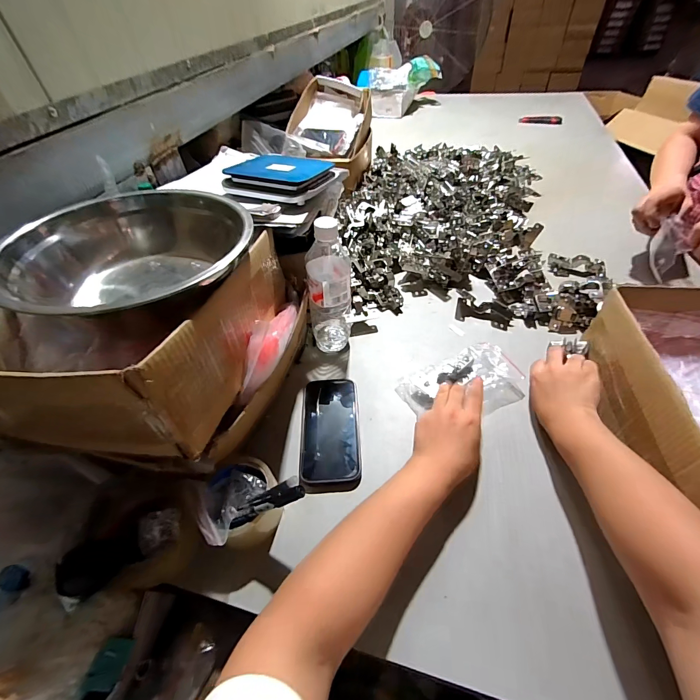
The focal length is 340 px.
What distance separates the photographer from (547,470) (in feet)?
1.461

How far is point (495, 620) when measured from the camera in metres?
0.352

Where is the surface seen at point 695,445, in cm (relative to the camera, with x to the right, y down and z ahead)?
(33.5, 9.3, 33.4)

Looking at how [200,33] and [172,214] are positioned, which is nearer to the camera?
[172,214]

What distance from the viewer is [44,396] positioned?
34.9 cm

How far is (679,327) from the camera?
1.657 feet

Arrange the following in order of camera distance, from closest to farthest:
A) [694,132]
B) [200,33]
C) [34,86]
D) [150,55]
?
[34,86] → [150,55] → [200,33] → [694,132]

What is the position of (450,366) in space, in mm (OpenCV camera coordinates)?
(161, 26, 551)

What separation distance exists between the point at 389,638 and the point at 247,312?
37.4cm

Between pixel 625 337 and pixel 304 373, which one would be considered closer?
pixel 625 337

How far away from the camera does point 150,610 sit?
15.61 inches

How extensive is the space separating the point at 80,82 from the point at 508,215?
811mm

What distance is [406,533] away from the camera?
0.346m

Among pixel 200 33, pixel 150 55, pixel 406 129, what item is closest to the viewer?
pixel 150 55

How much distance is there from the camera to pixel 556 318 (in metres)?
0.606

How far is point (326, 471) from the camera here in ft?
1.482

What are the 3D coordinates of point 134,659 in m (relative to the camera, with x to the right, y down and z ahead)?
(-0.226, 0.325, 0.362)

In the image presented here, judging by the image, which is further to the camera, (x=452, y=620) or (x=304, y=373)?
(x=304, y=373)

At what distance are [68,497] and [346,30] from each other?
66.82 inches

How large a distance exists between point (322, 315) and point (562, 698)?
1.757ft

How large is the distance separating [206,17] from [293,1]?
428 millimetres

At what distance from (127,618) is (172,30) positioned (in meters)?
0.858

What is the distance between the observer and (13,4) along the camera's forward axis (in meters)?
0.380
